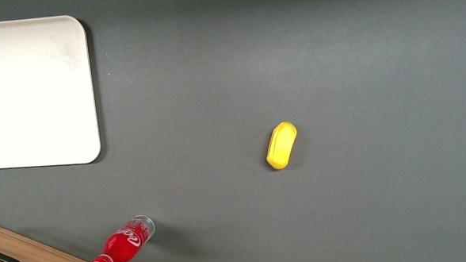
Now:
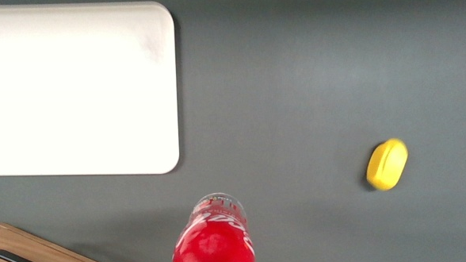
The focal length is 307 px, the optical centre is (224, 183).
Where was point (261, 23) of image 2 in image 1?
[161, 25]
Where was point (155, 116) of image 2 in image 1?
[79, 113]
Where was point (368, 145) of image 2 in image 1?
[269, 129]
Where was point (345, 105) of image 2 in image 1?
[243, 93]
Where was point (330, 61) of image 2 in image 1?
[226, 55]
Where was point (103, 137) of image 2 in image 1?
[37, 134]
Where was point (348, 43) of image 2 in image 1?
[240, 37]
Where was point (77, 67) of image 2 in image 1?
[9, 75]
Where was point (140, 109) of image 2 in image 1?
[65, 107]
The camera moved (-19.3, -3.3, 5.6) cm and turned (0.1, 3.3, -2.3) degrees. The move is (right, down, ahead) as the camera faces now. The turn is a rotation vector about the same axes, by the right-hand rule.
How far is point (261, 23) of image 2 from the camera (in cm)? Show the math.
Same point in image 1: (161, 25)
Lens distortion: small
With the camera's turn undone = (161, 25) rotated by (-0.1, -3.3, 2.3) degrees = (149, 21)
Shift in x = 149 - 261 = -112 px
Pixels from centre = 149 - 224 = -75 px
Depth = (focal length * move right - pixels from centre * move ahead) / shift = (307 * (-19.3) - (-75) * 5.6) / (-112) = (-5925.1 - (-420)) / (-112) = -5505.1 / (-112) = 49.2 cm
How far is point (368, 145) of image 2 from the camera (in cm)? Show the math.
Same point in image 1: (269, 129)
Lens distortion: small
With the camera's turn undone = (269, 129) rotated by (-0.1, -3.3, 2.3) degrees = (253, 131)
Shift in x = 253 - 368 = -115 px
Pixels from centre = 253 - 224 = 29 px
Depth = (focal length * move right - pixels from centre * move ahead) / shift = (307 * (-19.3) - 29 * 5.6) / (-115) = (-5925.1 - 162.4) / (-115) = -6087.5 / (-115) = 52.9 cm
